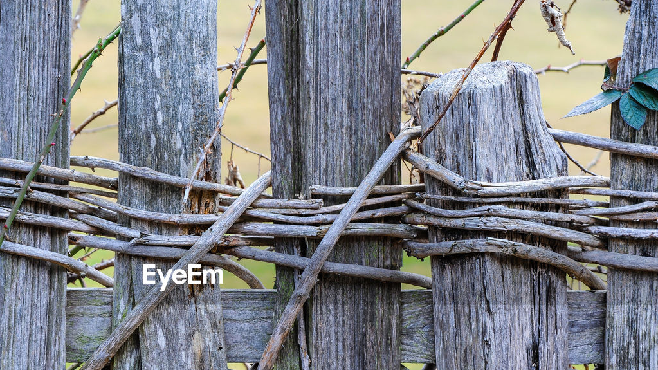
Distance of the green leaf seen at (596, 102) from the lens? approximately 76.6 cm
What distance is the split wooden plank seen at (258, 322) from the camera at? approximately 81.6 cm
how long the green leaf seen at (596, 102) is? approximately 5.5 cm
